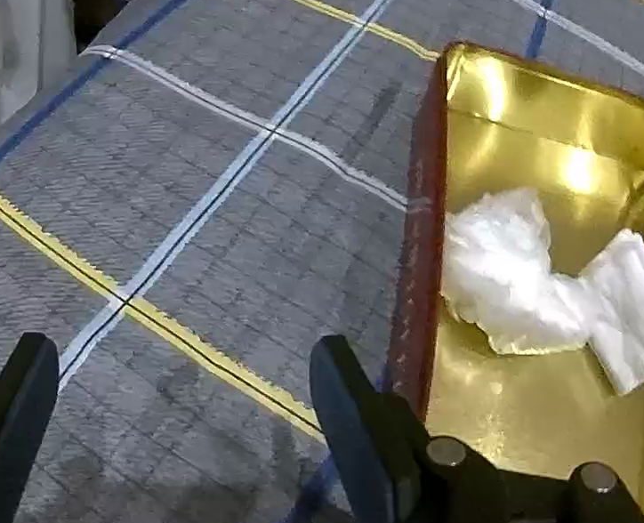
pixel x=337, y=427-pixel x=295, y=433 closer to camera - Pixel x=337, y=427
pixel x=118, y=395 depth (from camera) - 0.190 m
pixel x=63, y=27 camera range - 0.678 m
3D dist pixel x=63, y=27 to pixel x=515, y=245 - 0.733 m
